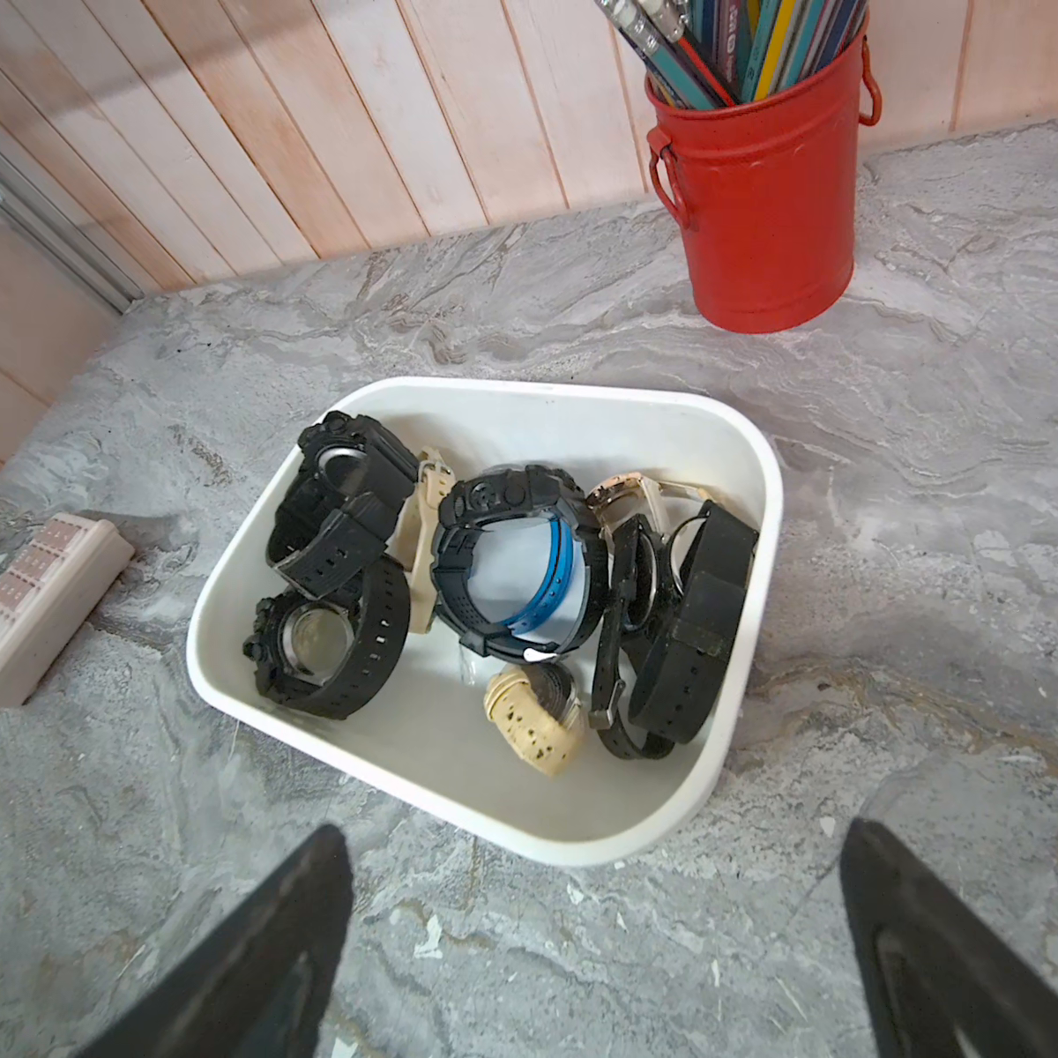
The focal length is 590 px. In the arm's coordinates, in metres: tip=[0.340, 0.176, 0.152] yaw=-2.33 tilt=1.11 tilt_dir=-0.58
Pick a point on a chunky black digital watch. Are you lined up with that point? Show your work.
Chunky black digital watch: at (534, 490)
Spot straight below the gripper: (740, 923)
Offset right in the picture ≈ -0.059 m
Offset up in the picture ≈ 0.140 m
Picture right, in the arm's axes = (cos(yaw), sin(yaw)) = (cos(-2.33), sin(-2.33)) = (-0.688, -0.725)
Picture up, in the arm's axes = (-sin(yaw), cos(yaw)) = (0.725, -0.688)
Move = offset right * picture right + offset up * picture up = -0.059 * (-0.688, -0.725) + 0.140 * (0.725, -0.688) = (0.142, -0.054) m
Goal = tip + move = (0.340, 0.176) + (0.142, -0.054) = (0.482, 0.122) m
Length of the move = sqrt(0.142^2 + (-0.054)^2) = 0.152 m
Lined up (within 0.02 m)? 0.152 >= 0.02, so no
